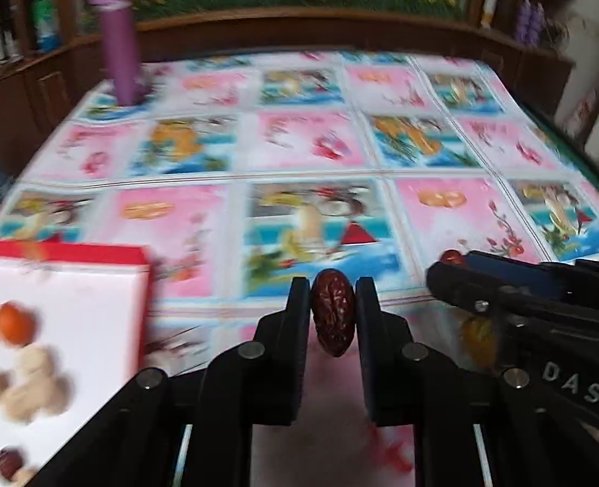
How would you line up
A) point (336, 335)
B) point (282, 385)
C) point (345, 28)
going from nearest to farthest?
point (282, 385), point (336, 335), point (345, 28)

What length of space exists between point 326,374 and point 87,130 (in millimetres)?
436

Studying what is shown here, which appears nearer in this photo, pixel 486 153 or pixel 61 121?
pixel 486 153

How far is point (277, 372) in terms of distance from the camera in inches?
3.04

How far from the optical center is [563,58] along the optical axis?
100.1 cm

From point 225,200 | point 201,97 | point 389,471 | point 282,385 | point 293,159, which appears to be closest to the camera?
point 282,385

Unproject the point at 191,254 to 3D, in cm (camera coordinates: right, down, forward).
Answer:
(-8.5, 1.0, 25.3)

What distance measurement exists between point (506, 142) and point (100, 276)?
49.3 cm

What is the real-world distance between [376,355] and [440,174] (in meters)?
0.293

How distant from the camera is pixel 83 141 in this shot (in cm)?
36.4

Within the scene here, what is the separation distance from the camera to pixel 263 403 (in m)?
0.069

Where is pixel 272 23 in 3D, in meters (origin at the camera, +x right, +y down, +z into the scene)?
(-0.114, -0.779, 1.000)

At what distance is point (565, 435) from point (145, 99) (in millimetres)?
559

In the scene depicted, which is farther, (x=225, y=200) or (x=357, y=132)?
(x=357, y=132)

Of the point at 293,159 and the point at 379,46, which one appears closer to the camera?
the point at 293,159

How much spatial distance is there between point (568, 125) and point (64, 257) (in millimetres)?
1682

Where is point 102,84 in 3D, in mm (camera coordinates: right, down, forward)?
(-356, -264, 462)

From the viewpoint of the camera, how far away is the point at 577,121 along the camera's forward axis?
0.976 m

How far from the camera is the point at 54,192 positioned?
0.295 metres

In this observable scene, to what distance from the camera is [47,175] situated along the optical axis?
1.011 ft

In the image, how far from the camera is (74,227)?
0.878ft

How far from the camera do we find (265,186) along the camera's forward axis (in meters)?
0.307

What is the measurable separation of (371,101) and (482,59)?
1136 millimetres
